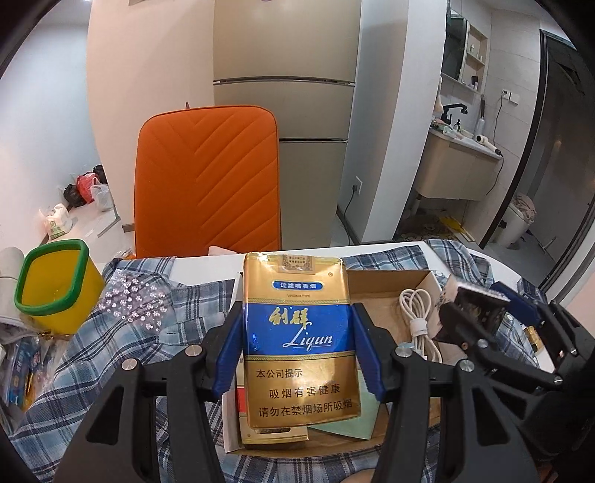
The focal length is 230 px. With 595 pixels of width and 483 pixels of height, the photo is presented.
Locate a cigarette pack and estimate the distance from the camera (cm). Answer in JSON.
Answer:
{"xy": [298, 334], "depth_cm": 10.0}

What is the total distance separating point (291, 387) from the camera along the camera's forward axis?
0.290 ft

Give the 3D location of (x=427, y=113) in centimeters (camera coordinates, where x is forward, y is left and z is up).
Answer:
(84.3, -64.2, 66.2)

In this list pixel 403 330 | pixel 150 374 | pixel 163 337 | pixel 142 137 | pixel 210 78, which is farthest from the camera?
pixel 210 78

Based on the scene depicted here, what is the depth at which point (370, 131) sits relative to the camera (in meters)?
1.080

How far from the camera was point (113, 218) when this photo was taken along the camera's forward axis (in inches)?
60.76

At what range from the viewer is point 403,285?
0.886 ft

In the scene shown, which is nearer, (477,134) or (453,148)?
(453,148)

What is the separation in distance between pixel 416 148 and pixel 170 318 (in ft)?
4.012

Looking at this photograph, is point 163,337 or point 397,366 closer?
point 397,366

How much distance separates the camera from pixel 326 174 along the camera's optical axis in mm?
939

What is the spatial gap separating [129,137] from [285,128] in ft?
3.397

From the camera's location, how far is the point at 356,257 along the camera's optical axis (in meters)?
0.331

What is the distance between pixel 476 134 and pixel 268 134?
1815 mm

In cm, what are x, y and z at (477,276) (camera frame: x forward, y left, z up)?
(29.6, -30.7, -4.8)

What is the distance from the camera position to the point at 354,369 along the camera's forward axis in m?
0.099

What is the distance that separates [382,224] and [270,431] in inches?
51.98

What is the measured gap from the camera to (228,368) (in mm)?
76
